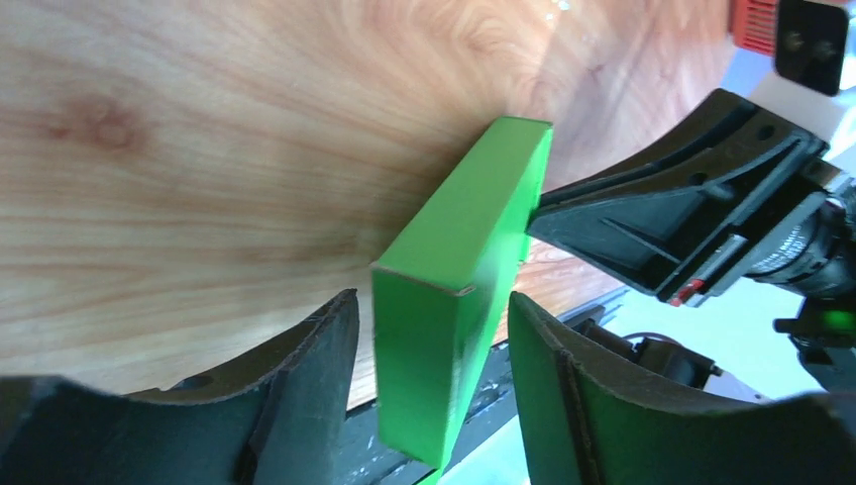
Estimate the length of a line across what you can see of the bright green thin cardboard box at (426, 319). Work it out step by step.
Real span ~ 13.8 cm
Endpoints: (382, 439), (503, 117)
Span in pixels = sqrt((503 - 382)**2 + (439 - 117)**2) = 344 px
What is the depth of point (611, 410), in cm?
6.3
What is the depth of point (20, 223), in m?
0.08
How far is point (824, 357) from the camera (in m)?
0.26
